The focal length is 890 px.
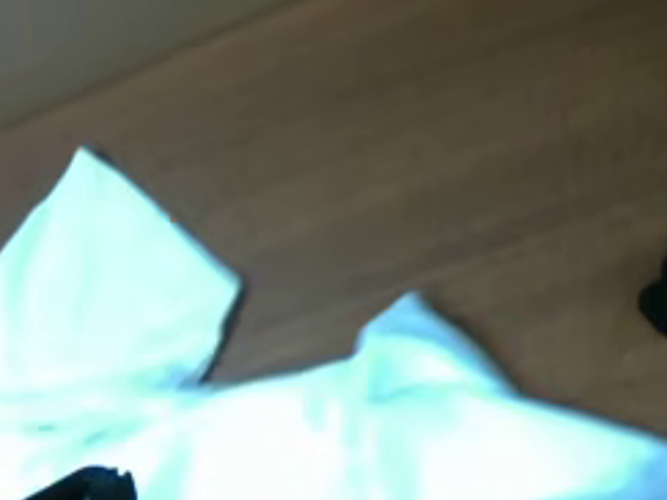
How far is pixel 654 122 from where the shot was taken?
490 mm

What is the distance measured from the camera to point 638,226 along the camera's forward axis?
474 millimetres

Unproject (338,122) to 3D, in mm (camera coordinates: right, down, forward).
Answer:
(6, -83, 584)

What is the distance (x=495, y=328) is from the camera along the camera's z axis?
49.0cm

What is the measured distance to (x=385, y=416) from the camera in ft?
1.641

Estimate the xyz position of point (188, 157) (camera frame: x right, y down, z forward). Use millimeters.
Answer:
(-93, -62, 625)

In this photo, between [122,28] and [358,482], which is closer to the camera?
[358,482]

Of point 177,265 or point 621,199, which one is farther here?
point 177,265

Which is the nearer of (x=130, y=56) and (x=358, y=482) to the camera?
(x=358, y=482)

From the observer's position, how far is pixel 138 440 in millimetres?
563

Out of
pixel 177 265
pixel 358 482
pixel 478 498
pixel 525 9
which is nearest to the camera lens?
pixel 478 498

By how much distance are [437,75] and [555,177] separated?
4.35 inches

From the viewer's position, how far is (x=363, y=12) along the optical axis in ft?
1.991

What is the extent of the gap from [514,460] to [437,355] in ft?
0.236

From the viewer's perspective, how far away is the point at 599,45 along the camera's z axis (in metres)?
0.522

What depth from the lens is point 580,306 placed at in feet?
1.552

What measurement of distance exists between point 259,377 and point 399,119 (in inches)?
7.00

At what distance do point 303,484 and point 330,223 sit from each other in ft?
0.503

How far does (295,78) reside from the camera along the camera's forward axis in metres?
0.611

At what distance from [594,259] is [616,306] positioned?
0.098ft

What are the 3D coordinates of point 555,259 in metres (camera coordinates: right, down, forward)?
(0.125, 0.006, 0.488)

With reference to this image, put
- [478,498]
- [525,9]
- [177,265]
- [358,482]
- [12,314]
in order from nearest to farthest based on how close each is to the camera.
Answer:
[478,498] < [358,482] < [525,9] < [177,265] < [12,314]

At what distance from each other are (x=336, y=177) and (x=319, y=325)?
95 mm
